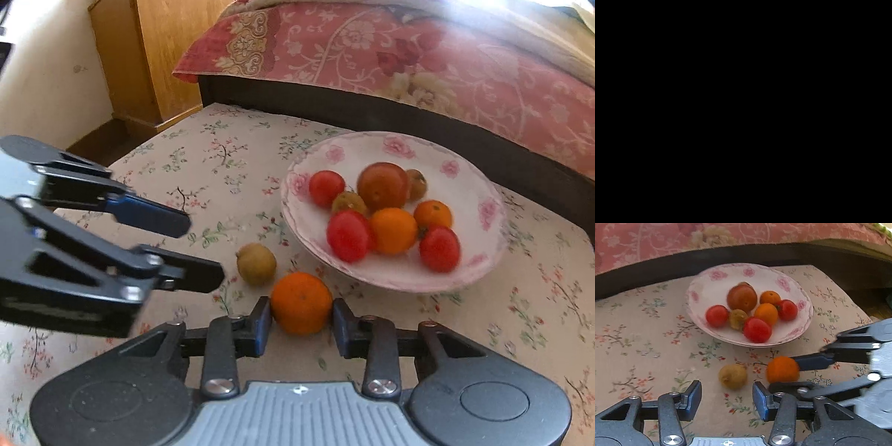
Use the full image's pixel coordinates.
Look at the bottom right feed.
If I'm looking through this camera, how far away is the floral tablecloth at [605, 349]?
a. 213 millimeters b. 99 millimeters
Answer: a. 213 millimeters
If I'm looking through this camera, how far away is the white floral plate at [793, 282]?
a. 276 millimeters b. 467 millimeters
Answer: a. 276 millimeters
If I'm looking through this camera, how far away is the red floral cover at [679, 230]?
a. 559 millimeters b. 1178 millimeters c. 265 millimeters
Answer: c. 265 millimeters
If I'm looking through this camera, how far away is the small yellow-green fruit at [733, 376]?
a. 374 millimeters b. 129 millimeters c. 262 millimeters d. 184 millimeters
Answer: d. 184 millimeters
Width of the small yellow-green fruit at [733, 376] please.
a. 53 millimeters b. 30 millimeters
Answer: b. 30 millimeters
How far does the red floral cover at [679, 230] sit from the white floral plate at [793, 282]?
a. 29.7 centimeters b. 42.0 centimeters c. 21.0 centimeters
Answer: c. 21.0 centimeters
